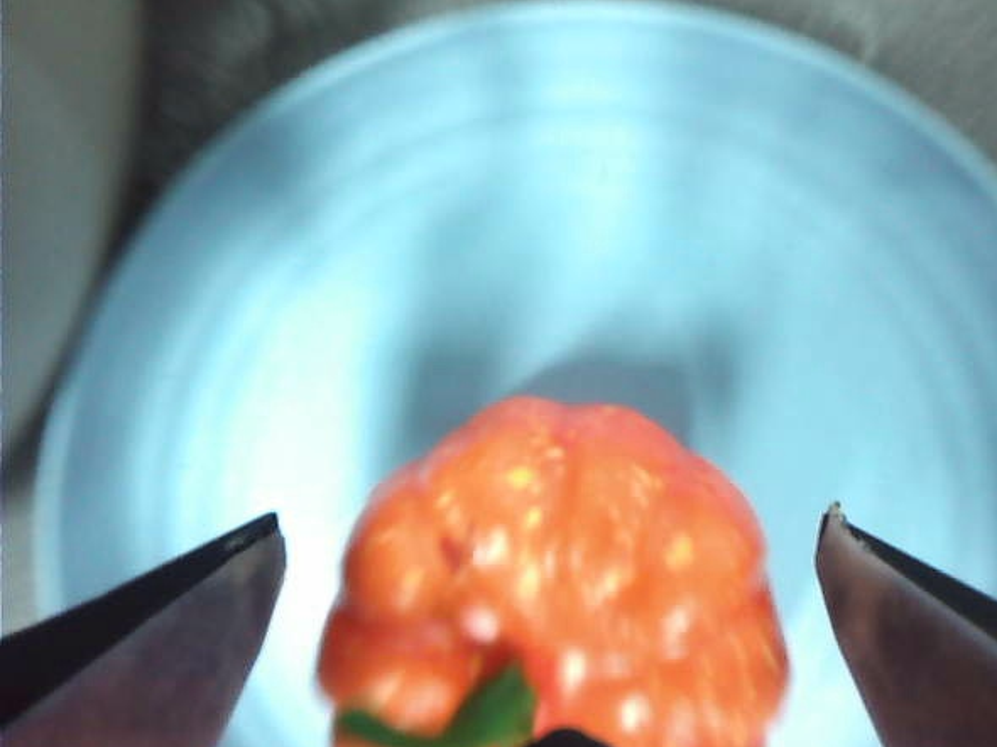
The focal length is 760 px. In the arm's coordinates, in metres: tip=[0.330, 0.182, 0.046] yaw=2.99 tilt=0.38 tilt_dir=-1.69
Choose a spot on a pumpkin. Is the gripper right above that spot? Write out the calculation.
Pumpkin: at (568, 609)
Where the gripper would land: (553, 533)
Error right in the image ≈ 0.003 m
Error up in the image ≈ -0.007 m
Image right, in the arm's axes = (cos(yaw), sin(yaw)) = (cos(2.99), sin(2.99)) = (-0.989, 0.151)
Image up, in the arm's axes = (-sin(yaw), cos(yaw)) = (-0.151, -0.989)
Move = error right · image right + error up · image up = 0.003 · (-0.989, 0.151) + (-0.007) · (-0.151, -0.989) = (-0.002, 0.007) m
Goal = tip + move = (0.330, 0.182) + (-0.002, 0.007) = (0.328, 0.189) m
Length of the move = √((-0.002)² + 0.007²) = 0.007 m
Lined up (within 0.02 m)? 0.007 < 0.02, so yes
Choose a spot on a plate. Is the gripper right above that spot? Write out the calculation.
Plate: at (541, 203)
Where the gripper would land: (553, 533)
Error right in the image ≈ -0.003 m
Error up in the image ≈ 0.065 m
Image right, in the arm's axes = (cos(yaw), sin(yaw)) = (cos(2.99), sin(2.99)) = (-0.989, 0.151)
Image up, in the arm's axes = (-sin(yaw), cos(yaw)) = (-0.151, -0.989)
Move = error right · image right + error up · image up = -0.003 · (-0.989, 0.151) + 0.065 · (-0.151, -0.989) = (-0.007, -0.065) m
Goal = tip + move = (0.330, 0.182) + (-0.007, -0.065) = (0.323, 0.117) m
Length of the move = √((-0.007)² + (-0.065)²) = 0.065 m
Lined up (within 0.02 m)? 0.065 ≥ 0.02, so no
